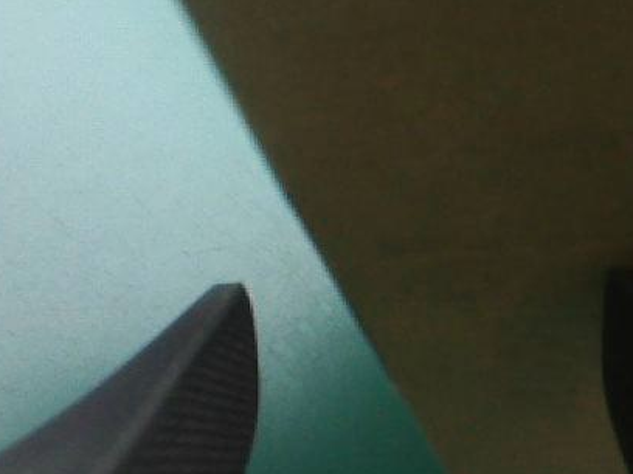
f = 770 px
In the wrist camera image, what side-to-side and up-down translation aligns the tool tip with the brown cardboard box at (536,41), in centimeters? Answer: Centering the claw on the brown cardboard box at (536,41) means moving it 1.3 cm right and 4.8 cm up.
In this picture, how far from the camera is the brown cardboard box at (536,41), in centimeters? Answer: The camera sees the brown cardboard box at (536,41) at a depth of 9.7 cm.
